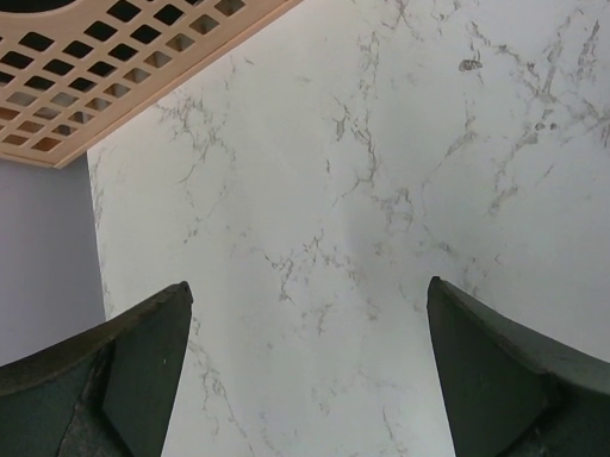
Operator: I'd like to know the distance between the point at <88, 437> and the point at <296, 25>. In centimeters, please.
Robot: 25.5
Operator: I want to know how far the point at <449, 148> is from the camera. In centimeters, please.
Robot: 22.5
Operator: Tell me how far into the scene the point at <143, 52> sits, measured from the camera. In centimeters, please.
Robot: 28.9
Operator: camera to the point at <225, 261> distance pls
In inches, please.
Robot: 11.5
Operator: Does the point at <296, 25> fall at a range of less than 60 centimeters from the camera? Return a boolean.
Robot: true
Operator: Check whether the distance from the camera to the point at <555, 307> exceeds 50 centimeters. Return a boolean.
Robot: false
